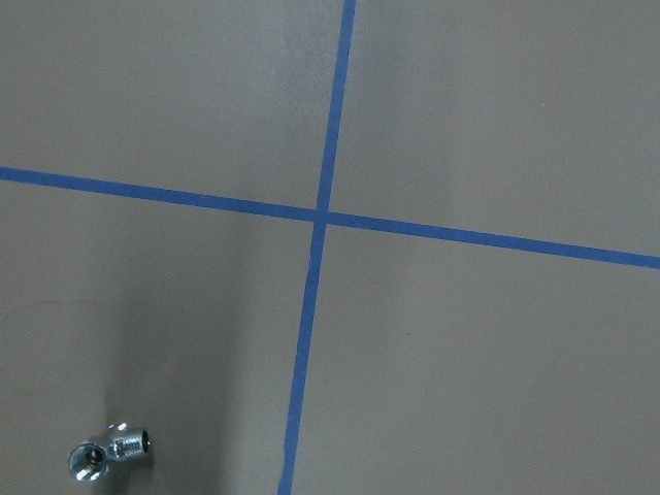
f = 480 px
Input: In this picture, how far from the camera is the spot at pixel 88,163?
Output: 37.3 cm from the camera.
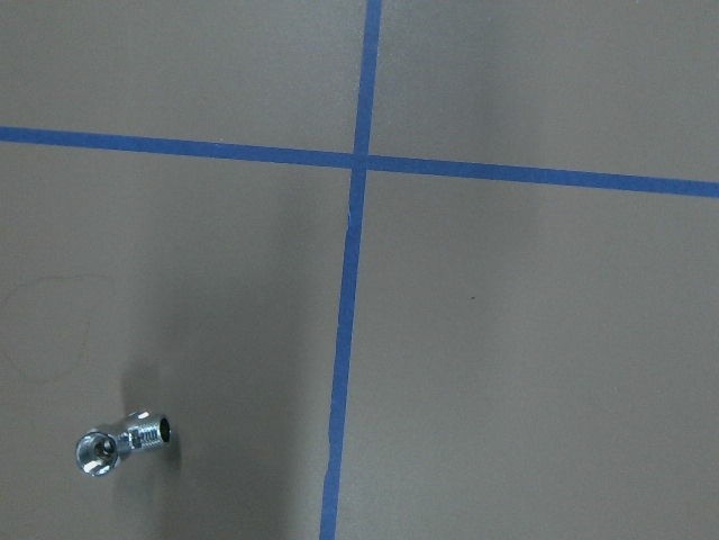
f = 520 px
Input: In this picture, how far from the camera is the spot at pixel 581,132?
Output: 34.4 cm from the camera.
